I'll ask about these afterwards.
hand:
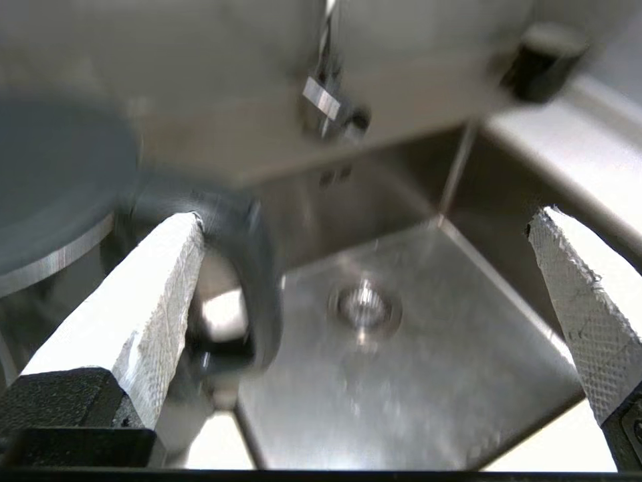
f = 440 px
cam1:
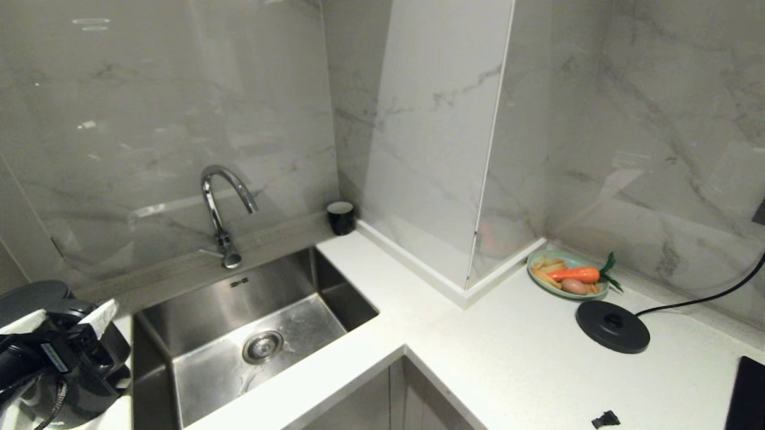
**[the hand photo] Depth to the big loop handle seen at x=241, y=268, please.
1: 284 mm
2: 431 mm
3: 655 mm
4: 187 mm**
4: 187 mm

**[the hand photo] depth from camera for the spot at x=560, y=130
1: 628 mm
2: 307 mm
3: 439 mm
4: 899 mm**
1: 628 mm

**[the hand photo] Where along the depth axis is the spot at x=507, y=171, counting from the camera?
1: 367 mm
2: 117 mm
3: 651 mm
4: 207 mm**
3: 651 mm

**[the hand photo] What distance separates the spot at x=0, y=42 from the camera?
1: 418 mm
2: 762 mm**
1: 418 mm

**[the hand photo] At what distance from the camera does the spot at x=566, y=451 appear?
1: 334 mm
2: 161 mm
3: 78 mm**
1: 334 mm

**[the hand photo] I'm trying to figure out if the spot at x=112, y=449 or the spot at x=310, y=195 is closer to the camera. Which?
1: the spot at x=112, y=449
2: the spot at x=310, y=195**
1: the spot at x=112, y=449

